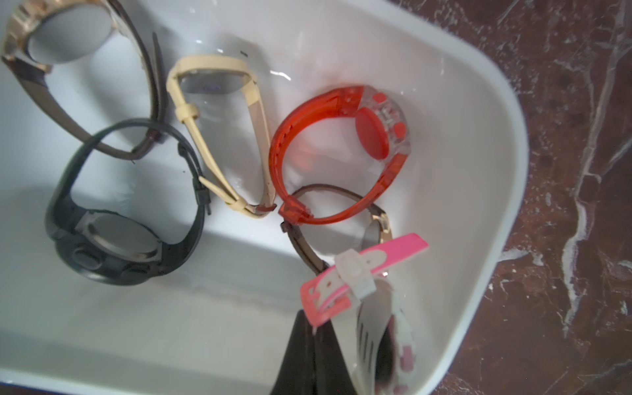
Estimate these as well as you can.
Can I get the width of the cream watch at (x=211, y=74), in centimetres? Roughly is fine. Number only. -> 4
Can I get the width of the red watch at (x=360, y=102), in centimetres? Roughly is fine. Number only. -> 7
